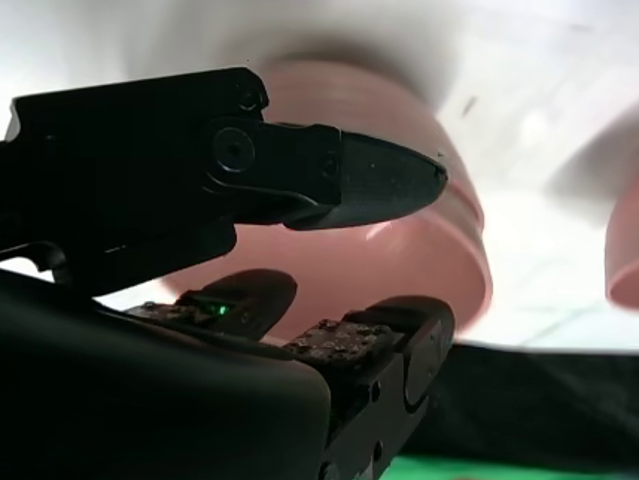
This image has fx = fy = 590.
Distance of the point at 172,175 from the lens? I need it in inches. 3.5 in
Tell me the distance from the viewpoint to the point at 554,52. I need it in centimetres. 20.9 cm
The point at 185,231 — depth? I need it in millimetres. 92 mm
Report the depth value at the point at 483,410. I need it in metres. 0.807 m
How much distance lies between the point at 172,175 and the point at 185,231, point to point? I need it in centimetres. 0.9 cm
